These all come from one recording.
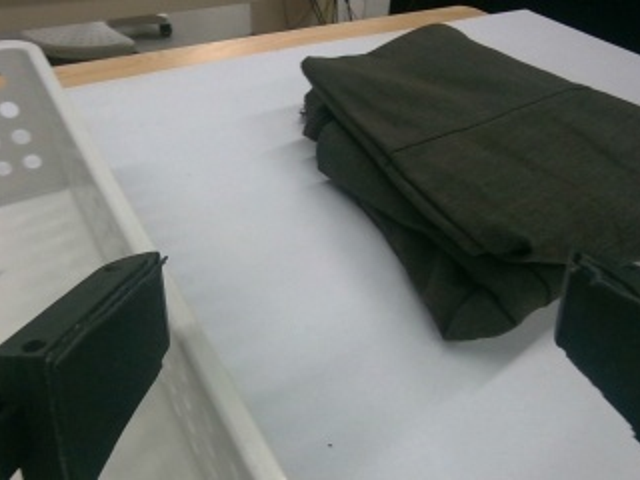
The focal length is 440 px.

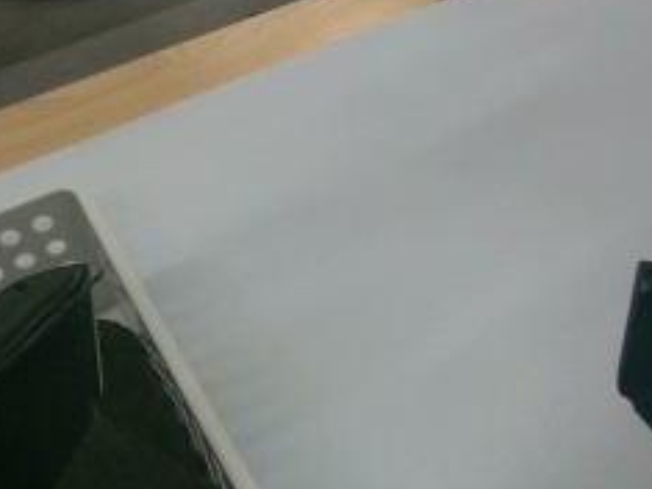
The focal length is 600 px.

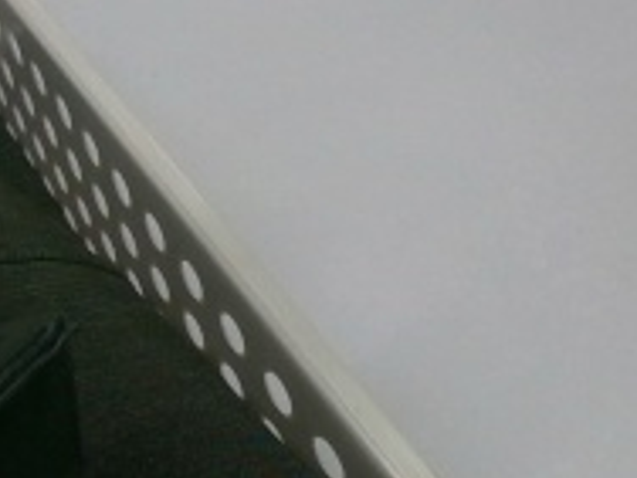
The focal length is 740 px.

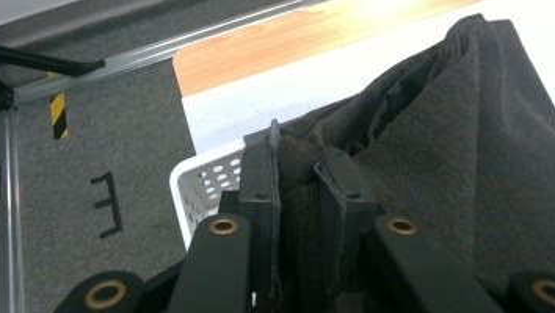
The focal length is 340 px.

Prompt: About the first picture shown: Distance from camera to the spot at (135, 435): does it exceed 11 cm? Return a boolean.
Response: True

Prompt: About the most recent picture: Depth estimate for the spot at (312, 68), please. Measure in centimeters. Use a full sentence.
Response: The spot at (312, 68) sits 40.5 cm from the camera.

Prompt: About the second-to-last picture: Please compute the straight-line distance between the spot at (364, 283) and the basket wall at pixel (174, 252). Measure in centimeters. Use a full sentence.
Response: Taking depth into account, the spot at (364, 283) and the basket wall at pixel (174, 252) are 9.9 cm apart.

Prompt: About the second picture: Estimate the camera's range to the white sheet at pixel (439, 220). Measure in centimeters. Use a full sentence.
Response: The white sheet at pixel (439, 220) lies at roughly 35.0 cm from the camera.

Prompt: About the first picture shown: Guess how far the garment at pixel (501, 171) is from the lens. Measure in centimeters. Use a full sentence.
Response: The garment at pixel (501, 171) has a depth from the camera of 22.5 cm.

